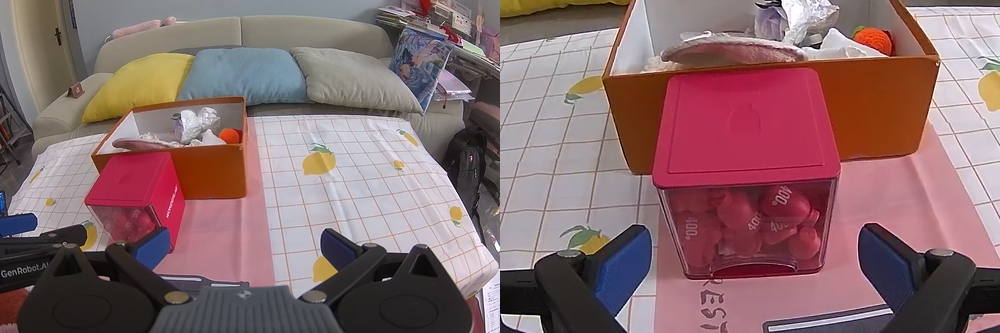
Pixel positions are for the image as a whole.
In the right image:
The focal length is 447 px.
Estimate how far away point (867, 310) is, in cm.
30.8
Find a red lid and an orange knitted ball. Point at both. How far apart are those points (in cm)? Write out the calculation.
Red lid: pixel (747, 125), depth ~ 30.0 cm
Orange knitted ball: pixel (872, 40), depth ~ 43.8 cm
Gap in the image plane ~ 15.3 cm
Depth gap = 43.8 - 30.0 = 13.8 cm
Distance = sqrt(gap in the image plane**2 + depth gap**2) = sqrt(15.3**2 + 13.8**2) = 20.6 cm
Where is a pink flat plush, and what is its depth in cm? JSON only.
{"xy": [732, 52], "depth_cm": 33.9}
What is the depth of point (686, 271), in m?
0.332
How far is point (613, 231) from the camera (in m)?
0.374
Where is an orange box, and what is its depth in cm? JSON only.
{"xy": [872, 98], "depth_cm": 37.4}
